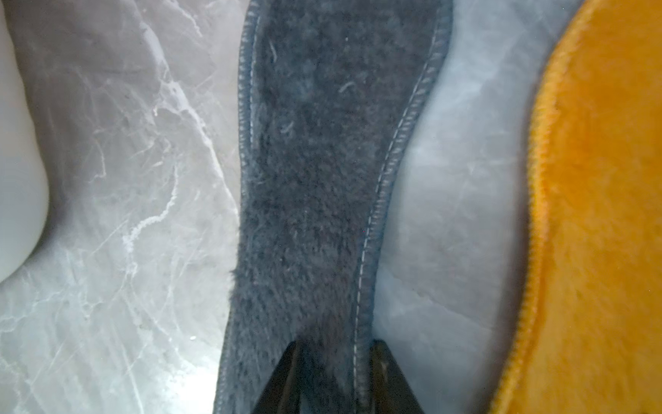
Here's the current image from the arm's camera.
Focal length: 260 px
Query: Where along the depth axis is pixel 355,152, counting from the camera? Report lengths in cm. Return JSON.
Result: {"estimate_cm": 10.5}
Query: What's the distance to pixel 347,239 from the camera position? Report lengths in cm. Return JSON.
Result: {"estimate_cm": 10.2}
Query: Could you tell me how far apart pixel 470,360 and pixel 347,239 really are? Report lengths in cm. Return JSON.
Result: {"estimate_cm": 6.2}
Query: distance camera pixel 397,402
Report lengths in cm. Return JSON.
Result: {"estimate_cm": 6.5}
